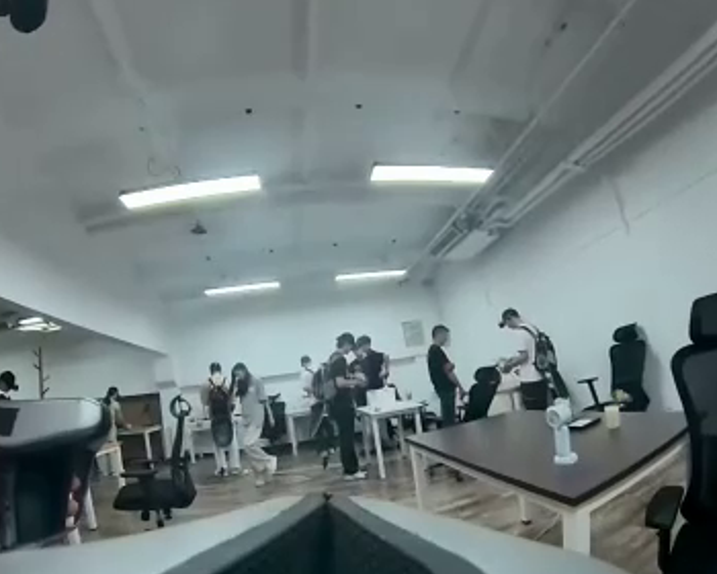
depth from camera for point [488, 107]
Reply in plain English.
Maybe 3.17 m.
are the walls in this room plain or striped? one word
plain
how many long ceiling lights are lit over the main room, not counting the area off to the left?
four
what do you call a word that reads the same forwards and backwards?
a palindrome
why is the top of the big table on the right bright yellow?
it's not yellow, it's dark brown
